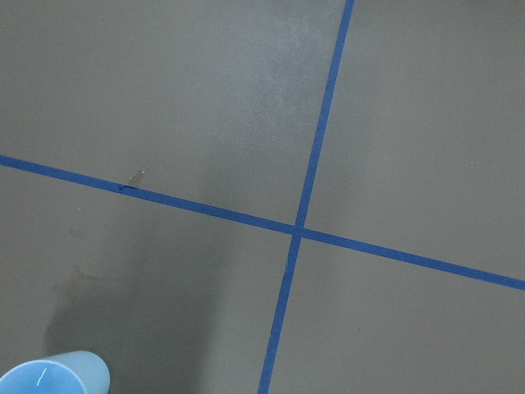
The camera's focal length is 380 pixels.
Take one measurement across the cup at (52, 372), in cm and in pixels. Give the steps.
Real size ≈ 9.0 cm
Opposite edges: (6, 372), (108, 372)
Size in the image = 108 − 6 = 102 px
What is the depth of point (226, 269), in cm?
39.6
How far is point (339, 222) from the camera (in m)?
0.415
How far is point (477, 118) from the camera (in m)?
0.450
